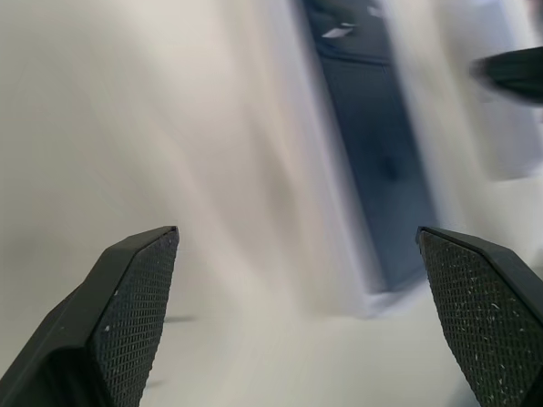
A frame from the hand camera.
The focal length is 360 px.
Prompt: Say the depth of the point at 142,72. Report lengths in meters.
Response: 0.12

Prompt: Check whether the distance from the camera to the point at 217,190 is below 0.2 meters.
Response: yes

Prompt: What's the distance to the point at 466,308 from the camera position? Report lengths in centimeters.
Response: 8

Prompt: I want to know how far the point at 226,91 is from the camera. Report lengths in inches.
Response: 6

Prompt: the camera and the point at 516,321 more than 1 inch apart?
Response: yes

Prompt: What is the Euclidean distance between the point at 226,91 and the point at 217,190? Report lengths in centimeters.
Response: 4

